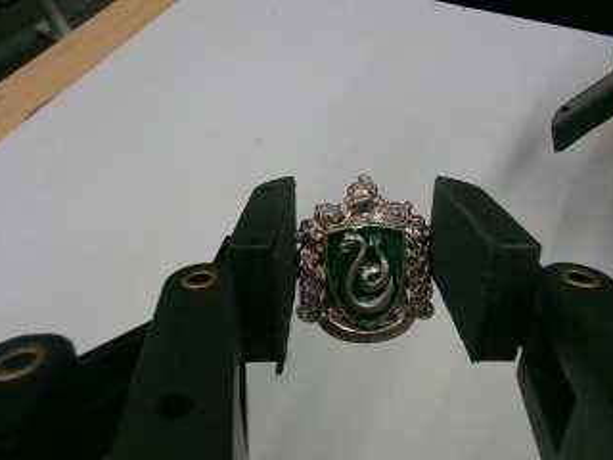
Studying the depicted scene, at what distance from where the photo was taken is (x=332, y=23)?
0.36 meters

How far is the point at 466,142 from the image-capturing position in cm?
27.2

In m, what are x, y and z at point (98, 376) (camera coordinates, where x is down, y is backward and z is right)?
(0.023, -0.068, -0.033)

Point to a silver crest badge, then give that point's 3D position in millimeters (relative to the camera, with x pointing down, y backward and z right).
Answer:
(364, 275), at (10, -89, 13)

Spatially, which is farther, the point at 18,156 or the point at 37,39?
the point at 37,39

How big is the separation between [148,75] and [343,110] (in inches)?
6.77

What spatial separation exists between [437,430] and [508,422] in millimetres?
33

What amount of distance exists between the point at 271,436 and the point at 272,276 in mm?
146

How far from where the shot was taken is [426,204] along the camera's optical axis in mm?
251

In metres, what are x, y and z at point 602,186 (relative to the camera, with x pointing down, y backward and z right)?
(-0.026, -0.239, 0.180)

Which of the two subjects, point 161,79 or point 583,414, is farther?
point 161,79

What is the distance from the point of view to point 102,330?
23.6 centimetres

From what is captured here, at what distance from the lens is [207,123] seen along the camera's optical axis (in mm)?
316

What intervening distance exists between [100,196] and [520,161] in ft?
0.92

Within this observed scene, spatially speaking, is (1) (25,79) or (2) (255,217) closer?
(2) (255,217)

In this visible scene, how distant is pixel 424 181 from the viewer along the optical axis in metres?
0.26

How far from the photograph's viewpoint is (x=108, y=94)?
0.35 m

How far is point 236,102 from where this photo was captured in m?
0.32
